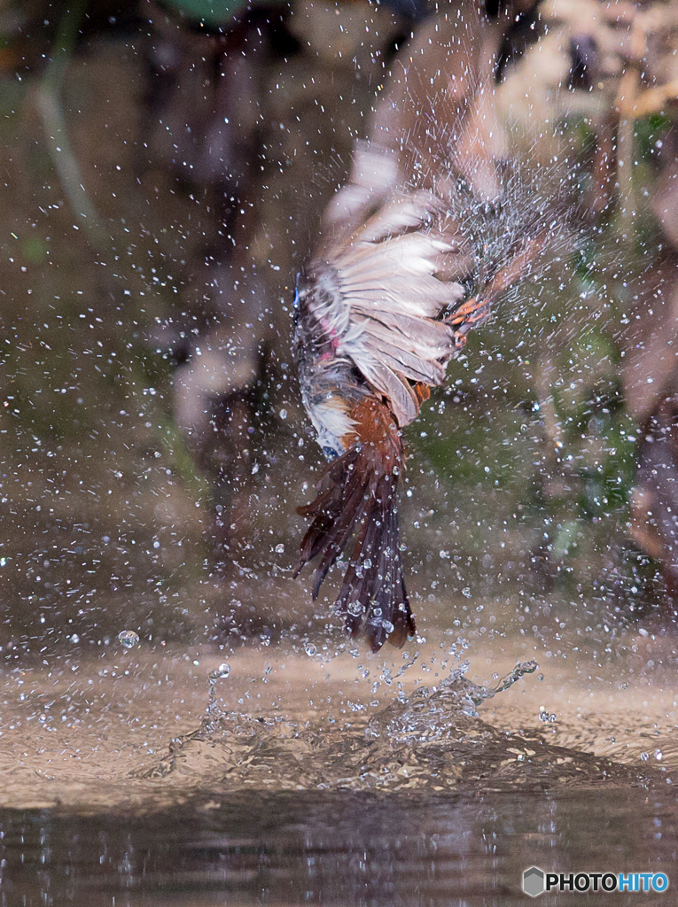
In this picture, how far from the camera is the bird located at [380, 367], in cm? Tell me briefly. About 40.8 centimeters.
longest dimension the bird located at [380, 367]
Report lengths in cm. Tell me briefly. 14.5 centimeters.
